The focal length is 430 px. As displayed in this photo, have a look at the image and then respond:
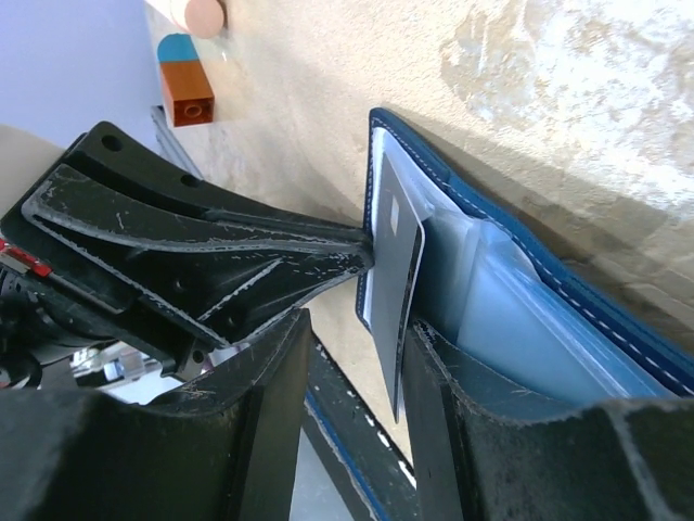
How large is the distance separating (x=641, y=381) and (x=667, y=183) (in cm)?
4.0

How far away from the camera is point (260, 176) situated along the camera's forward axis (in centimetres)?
28.9

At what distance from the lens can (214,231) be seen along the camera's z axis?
0.164 metres

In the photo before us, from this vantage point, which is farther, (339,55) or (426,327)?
(339,55)

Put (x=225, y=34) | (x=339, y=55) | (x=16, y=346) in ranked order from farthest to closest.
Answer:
1. (x=225, y=34)
2. (x=16, y=346)
3. (x=339, y=55)

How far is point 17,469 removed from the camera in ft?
0.099

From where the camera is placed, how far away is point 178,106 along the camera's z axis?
33.0 centimetres

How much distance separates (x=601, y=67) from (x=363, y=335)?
0.160 metres

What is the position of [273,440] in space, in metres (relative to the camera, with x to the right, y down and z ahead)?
(-0.017, 0.036, 0.090)

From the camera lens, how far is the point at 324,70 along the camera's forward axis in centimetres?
18.1

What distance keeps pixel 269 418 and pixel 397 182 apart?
0.084 metres

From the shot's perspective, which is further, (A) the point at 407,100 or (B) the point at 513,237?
(A) the point at 407,100

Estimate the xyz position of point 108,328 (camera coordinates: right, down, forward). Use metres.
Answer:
(-0.100, 0.025, 0.172)

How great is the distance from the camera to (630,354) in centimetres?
8.9

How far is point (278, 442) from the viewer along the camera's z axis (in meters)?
0.094

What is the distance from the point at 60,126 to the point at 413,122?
1.939 feet

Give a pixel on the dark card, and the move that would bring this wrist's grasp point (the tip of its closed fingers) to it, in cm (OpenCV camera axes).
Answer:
[396,294], offset (1.5, -0.8, -0.3)

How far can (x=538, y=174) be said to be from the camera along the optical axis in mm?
106
